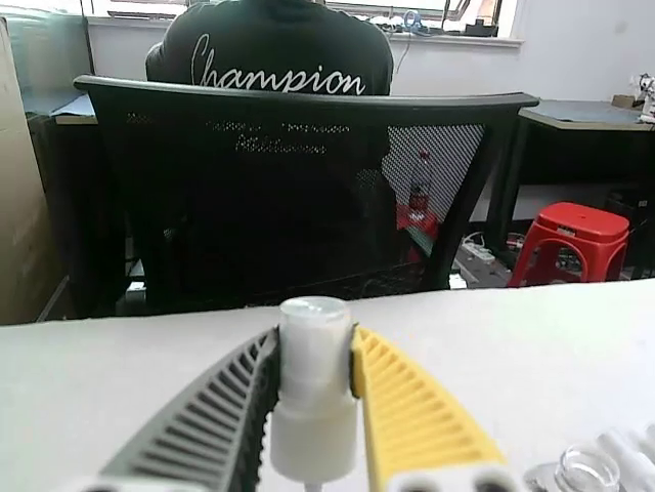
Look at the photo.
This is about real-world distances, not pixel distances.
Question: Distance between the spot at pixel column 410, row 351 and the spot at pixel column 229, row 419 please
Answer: Around 0.352 m

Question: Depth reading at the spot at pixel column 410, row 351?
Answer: Around 0.423 m

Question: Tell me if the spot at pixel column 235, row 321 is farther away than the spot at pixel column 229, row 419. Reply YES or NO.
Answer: YES

